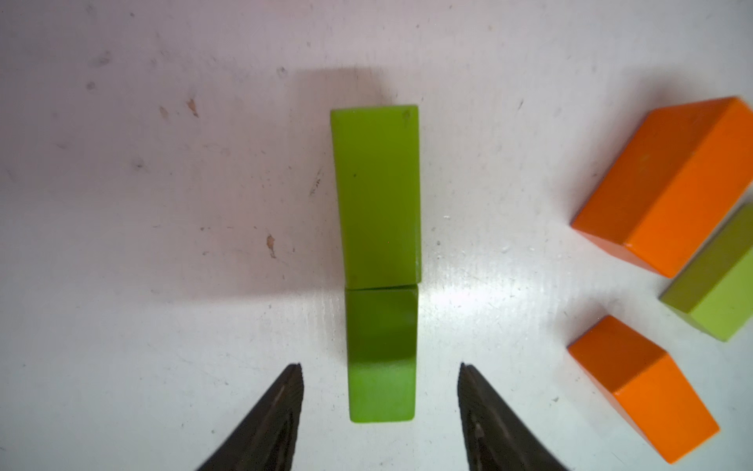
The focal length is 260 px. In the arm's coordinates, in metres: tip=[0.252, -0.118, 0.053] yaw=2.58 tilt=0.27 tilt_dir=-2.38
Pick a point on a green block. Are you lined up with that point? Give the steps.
Green block: at (375, 134)
Where the gripper would land: (375, 355)
Gap right in the picture ≈ 0.000 m
Gap up in the picture ≈ 0.080 m
Picture right, in the arm's axes = (cos(yaw), sin(yaw)) = (cos(2.58), sin(2.58)) = (-0.846, 0.533)
Picture up, in the arm's axes = (-sin(yaw), cos(yaw)) = (-0.533, -0.846)
Move = gap right × picture right + gap up × picture up = 0.000 × (-0.846, 0.533) + 0.080 × (-0.533, -0.846) = (-0.043, -0.068) m
Target = tip + move = (0.252, -0.118) + (-0.043, -0.068) = (0.209, -0.186) m
Distance to move = √((-0.043)² + (-0.068)²) = 0.080 m
Lined up (within 0.02 m)? 0.080 ≥ 0.02, so no
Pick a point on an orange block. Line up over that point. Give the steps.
Orange block: at (675, 182)
Where the gripper would land: (375, 355)
Gap right in the picture ≈ 0.111 m
Gap up in the picture ≈ 0.064 m
Picture right, in the arm's axes = (cos(yaw), sin(yaw)) = (cos(2.58), sin(2.58)) = (-0.846, 0.533)
Picture up, in the arm's axes = (-sin(yaw), cos(yaw)) = (-0.533, -0.846)
Move = gap right × picture right + gap up × picture up = 0.111 × (-0.846, 0.533) + 0.064 × (-0.533, -0.846) = (-0.128, 0.005) m
Target = tip + move = (0.252, -0.118) + (-0.128, 0.005) = (0.124, -0.113) m
Distance to move = √((-0.128)² + 0.005²) = 0.128 m
Lined up already (within 0.02 m)? 0.128 ≥ 0.02, so no
